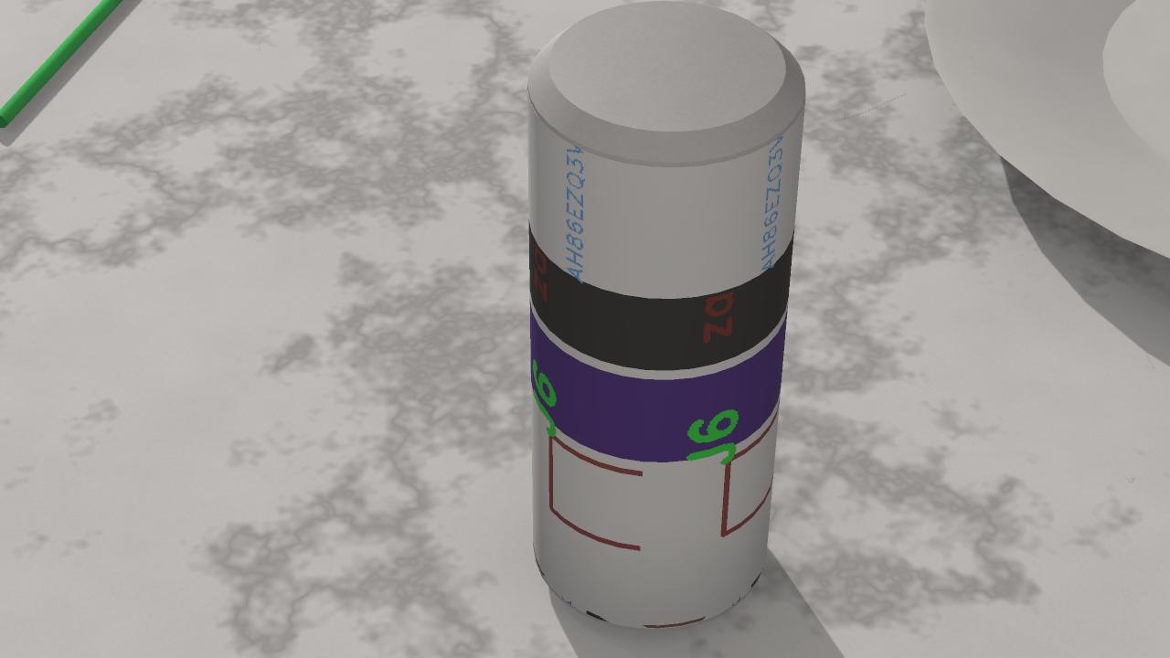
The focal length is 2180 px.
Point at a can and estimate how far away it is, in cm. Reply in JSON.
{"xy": [658, 306], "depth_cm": 41.6}
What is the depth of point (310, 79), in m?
0.648
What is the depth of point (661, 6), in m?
0.428
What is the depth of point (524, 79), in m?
0.649
